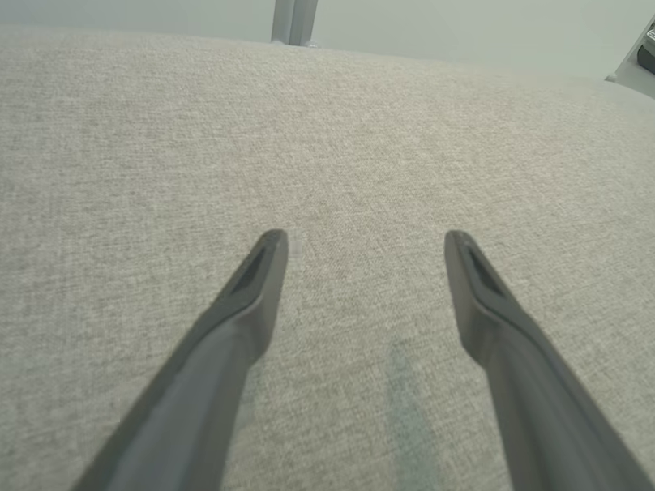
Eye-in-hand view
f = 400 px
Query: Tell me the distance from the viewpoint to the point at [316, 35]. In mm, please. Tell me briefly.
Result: In camera coordinates, the point at [316, 35] has a depth of 673 mm.
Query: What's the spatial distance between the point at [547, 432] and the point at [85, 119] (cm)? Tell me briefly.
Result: The straight-line distance between the point at [547, 432] and the point at [85, 119] is 18.6 cm.
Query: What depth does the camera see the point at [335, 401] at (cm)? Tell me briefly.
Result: The range from the camera to the point at [335, 401] is 11.0 cm.
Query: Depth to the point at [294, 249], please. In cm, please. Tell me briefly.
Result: From the viewpoint of this photo, the point at [294, 249] is 14.1 cm away.
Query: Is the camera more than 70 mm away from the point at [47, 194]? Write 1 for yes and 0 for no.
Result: 1
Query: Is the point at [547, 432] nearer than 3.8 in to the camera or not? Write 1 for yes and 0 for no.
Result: 1
